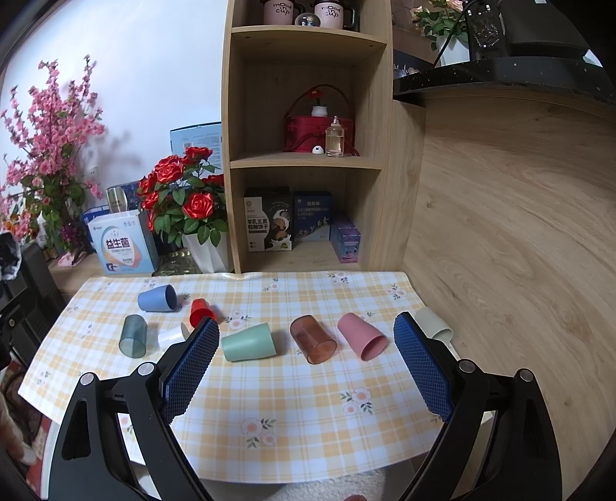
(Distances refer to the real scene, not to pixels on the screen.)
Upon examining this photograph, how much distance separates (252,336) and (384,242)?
500 mm

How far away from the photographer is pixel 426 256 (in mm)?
637

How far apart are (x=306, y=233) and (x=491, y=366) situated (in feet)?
2.722

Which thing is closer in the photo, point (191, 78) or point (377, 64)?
point (377, 64)

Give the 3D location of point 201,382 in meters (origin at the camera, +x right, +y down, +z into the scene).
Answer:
(-0.211, 0.260, 0.408)

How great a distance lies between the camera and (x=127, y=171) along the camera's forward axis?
83.7 centimetres

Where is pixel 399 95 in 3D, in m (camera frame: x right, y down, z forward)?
(0.260, -0.438, 0.504)

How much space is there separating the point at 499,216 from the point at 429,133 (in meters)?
0.335

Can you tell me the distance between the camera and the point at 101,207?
0.867 meters

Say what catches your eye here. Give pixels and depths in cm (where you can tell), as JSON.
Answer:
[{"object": "pale grey cup", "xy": [434, 323], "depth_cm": 48.5}, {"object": "pink cup", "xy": [362, 336], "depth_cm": 46.6}, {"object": "mint green cup", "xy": [248, 342], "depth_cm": 44.9}, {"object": "wooden wall", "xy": [520, 231]}, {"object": "brown translucent cup", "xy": [313, 338], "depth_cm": 45.6}]

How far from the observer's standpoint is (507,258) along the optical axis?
0.335 meters

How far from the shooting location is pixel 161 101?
0.720m

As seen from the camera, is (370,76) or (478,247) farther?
(370,76)

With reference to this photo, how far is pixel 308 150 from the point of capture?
0.753 m

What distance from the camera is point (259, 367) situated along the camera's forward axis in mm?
459

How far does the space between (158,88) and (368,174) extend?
945 mm

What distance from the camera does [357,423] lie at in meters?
0.347

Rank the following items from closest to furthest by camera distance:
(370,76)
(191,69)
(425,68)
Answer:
(425,68) → (370,76) → (191,69)
